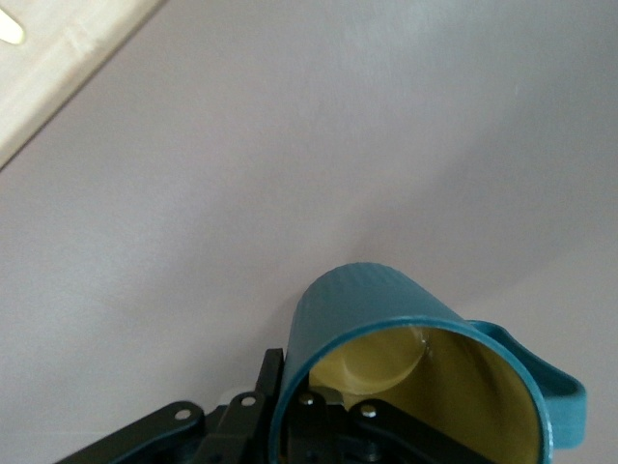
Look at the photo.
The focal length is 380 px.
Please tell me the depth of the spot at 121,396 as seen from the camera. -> approximately 29.0 centimetres
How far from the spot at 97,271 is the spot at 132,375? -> approximately 8.5 centimetres
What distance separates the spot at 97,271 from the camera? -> approximately 27.1 centimetres
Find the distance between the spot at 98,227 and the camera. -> approximately 26.5 centimetres
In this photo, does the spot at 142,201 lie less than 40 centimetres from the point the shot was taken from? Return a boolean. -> true
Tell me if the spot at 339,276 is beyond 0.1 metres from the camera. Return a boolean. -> true
